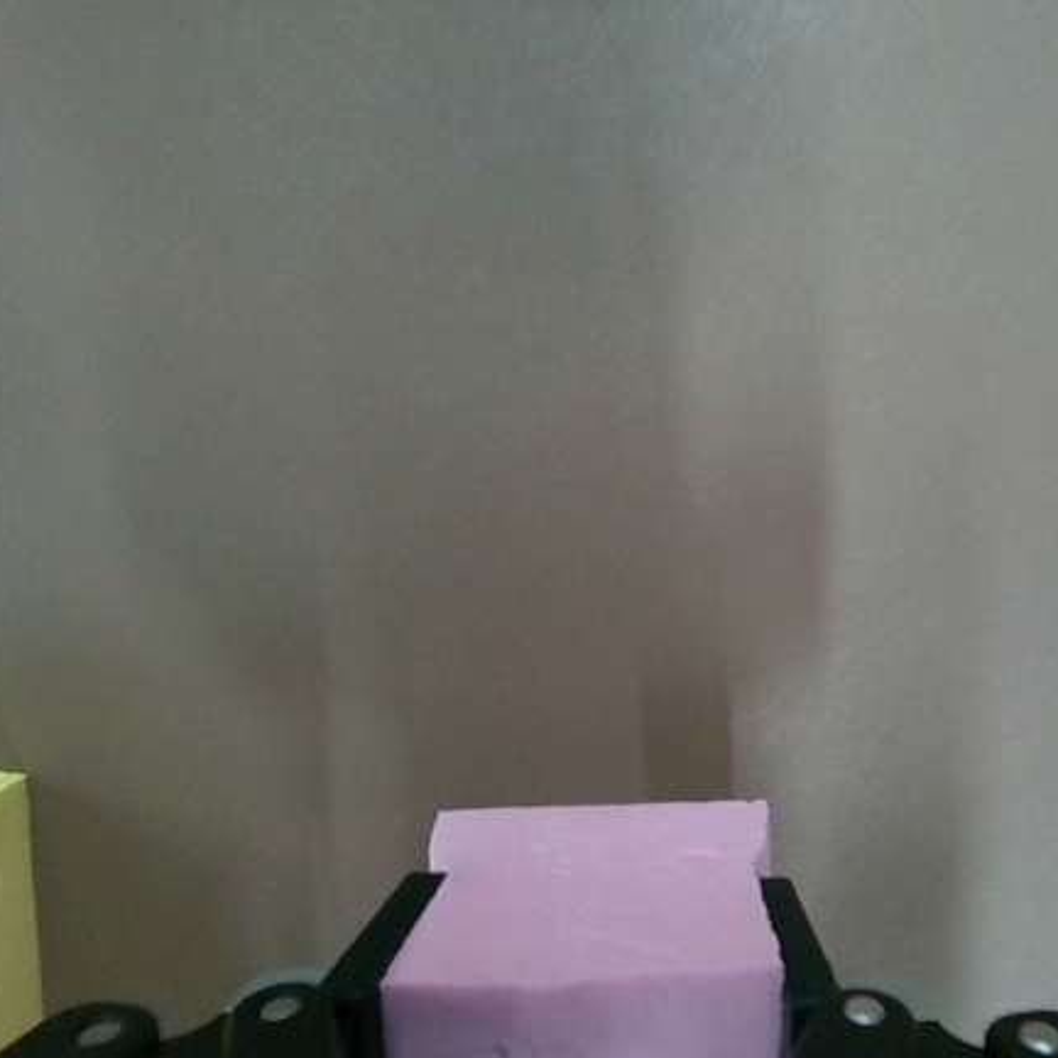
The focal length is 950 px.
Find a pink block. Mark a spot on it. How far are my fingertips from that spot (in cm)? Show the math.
Where the fingertips would meet: at (597, 957), depth ≈ 16.4 cm
Pink block: at (581, 993), depth ≈ 12.4 cm
Ahead = object depth − fingertip depth = 12.4 − 16.4 = -4.0 cm
Right of the fingertips ≈ 0.0 cm
Down from the fingertips ≈ -1.0 cm
Total distance = √(ahead² + right² + down²) = √((-4.0)² + 0.0² + (-1.0)²) = 4.1 cm
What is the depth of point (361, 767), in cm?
20.7
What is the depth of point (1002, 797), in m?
0.205
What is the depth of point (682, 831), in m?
0.165
